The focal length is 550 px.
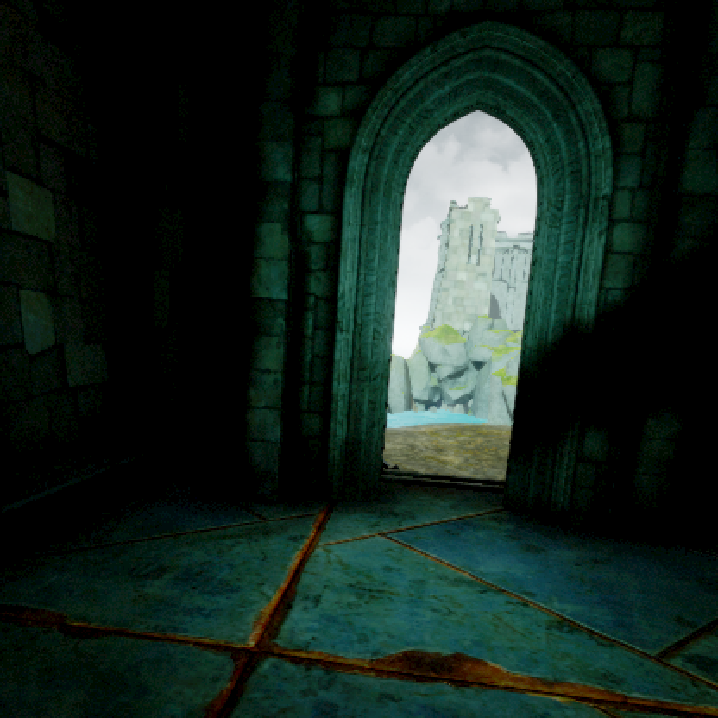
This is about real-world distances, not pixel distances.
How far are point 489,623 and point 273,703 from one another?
1465 mm

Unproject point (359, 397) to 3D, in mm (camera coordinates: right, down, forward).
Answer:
(-3, 427, 5546)

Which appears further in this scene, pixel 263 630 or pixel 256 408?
pixel 256 408

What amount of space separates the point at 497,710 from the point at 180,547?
2557 mm

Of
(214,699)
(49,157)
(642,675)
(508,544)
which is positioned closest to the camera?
(214,699)

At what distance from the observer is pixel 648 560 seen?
14.6 feet

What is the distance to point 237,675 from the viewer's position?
246 cm

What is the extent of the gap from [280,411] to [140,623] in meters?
2.69

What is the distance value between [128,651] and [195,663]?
0.37 meters

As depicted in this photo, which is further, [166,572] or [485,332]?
[485,332]

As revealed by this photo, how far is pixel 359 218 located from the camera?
17.7ft

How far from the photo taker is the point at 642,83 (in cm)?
511

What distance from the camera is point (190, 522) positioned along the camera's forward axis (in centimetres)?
454

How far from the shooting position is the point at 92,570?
3471 mm

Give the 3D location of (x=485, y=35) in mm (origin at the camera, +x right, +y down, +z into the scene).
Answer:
(1071, -2719, 5222)

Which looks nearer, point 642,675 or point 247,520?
point 642,675

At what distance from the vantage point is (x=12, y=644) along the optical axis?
256cm

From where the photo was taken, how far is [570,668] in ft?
9.05

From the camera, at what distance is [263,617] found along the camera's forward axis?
3.04m

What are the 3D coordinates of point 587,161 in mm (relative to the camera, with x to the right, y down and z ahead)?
(1972, -1662, 5170)

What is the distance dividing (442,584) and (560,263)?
3.19 m

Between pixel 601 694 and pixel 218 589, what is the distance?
88.2 inches

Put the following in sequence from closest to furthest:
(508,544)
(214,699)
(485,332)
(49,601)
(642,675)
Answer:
(214,699) → (642,675) → (49,601) → (508,544) → (485,332)
